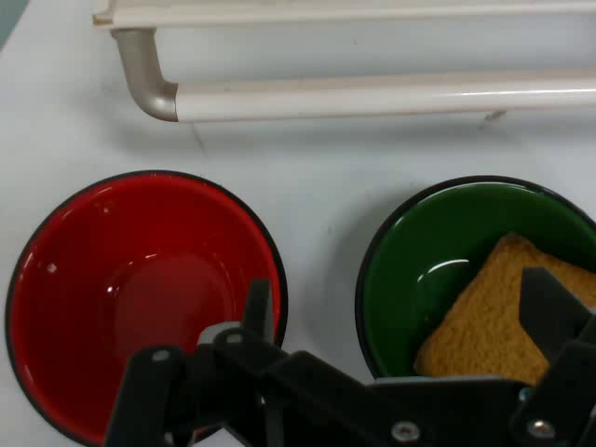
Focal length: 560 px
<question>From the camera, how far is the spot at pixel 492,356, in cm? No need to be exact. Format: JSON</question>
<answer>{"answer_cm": 31}</answer>
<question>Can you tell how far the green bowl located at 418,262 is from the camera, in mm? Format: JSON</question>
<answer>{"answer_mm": 339}</answer>
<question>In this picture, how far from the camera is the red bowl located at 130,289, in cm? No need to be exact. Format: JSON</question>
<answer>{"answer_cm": 35}</answer>
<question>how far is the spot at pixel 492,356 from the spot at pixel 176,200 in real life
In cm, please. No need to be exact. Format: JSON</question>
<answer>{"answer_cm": 19}</answer>
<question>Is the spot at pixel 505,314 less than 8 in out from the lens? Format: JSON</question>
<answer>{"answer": false}</answer>
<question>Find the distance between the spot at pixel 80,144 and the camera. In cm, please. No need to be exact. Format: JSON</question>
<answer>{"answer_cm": 39}</answer>
